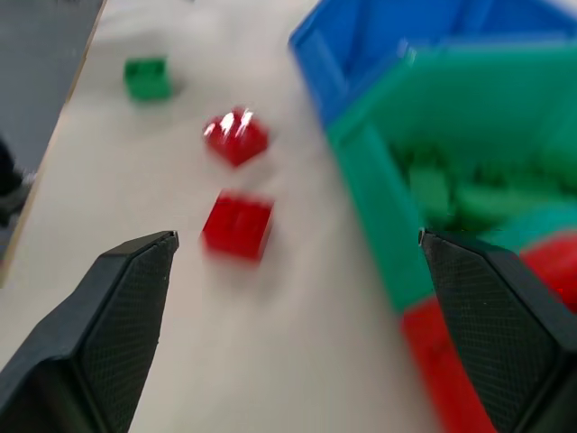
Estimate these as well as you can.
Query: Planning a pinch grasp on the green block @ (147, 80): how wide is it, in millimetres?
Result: Something like 32 millimetres.
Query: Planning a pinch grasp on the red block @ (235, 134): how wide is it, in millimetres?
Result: Something like 36 millimetres.
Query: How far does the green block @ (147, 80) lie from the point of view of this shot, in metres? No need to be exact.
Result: Close to 0.27 metres.
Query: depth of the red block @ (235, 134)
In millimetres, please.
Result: Depth: 237 millimetres.
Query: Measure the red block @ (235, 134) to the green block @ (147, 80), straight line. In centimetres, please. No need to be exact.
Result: About 9 centimetres, straight-line.
